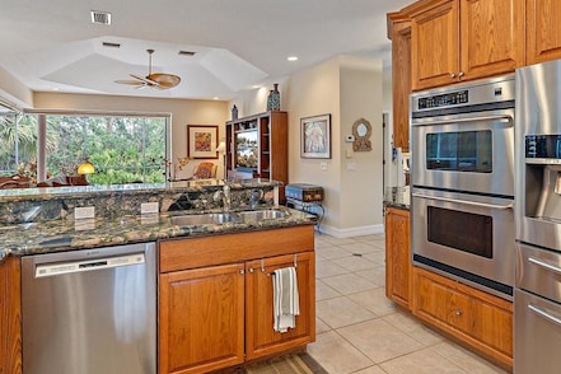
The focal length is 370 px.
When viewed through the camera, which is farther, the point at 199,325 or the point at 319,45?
the point at 319,45

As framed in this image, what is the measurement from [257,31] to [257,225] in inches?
114

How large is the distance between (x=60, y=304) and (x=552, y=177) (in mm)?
2573

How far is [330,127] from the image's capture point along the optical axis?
5629 mm

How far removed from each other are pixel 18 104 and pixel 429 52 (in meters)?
7.81

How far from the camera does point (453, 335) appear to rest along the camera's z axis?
2.61 meters

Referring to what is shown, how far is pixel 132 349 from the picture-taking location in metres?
2.03

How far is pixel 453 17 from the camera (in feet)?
7.99

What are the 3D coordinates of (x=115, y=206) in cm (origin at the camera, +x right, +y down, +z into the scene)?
(-110, 13, 247)

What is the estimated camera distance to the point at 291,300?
7.70 feet

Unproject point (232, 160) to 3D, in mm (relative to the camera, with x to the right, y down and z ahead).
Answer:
(-1134, -626, 8709)

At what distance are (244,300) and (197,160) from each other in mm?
7714

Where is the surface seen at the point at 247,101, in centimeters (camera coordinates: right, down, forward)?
(-77, -201, 856)

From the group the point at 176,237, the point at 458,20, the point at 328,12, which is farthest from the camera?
the point at 328,12

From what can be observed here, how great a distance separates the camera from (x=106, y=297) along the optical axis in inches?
76.0

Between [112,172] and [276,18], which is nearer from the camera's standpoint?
[276,18]

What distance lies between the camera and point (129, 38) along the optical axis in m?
4.86

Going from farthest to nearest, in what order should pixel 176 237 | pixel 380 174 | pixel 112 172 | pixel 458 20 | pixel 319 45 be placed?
pixel 112 172, pixel 380 174, pixel 319 45, pixel 458 20, pixel 176 237

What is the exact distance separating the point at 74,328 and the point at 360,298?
2.39m

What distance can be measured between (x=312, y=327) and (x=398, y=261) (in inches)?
39.4

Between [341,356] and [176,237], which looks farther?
[341,356]

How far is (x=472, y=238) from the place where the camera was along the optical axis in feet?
7.90

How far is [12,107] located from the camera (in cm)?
699
